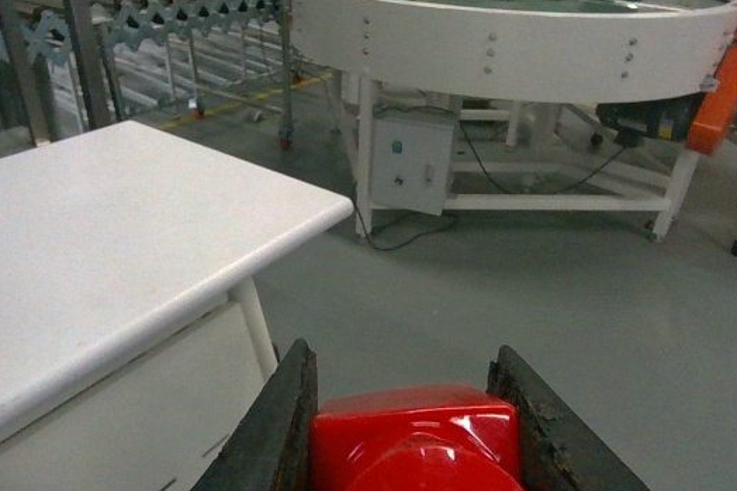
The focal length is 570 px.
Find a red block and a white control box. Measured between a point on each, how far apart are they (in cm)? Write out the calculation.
Red block: pixel (412, 467), depth ≈ 6.9 cm
White control box: pixel (407, 162), depth ≈ 183.4 cm
Offset across the image ≈ 33.0 cm
Depth offset = 183.4 - 6.9 = 176.5 cm
Total distance = sqrt(offset across the image^2 + depth offset^2) = sqrt(33.0^2 + 176.5^2) = 179.6 cm
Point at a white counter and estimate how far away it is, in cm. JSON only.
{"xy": [61, 249], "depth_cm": 61.7}
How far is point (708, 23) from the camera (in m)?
1.574
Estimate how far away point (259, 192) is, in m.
0.734
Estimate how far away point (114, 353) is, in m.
0.494
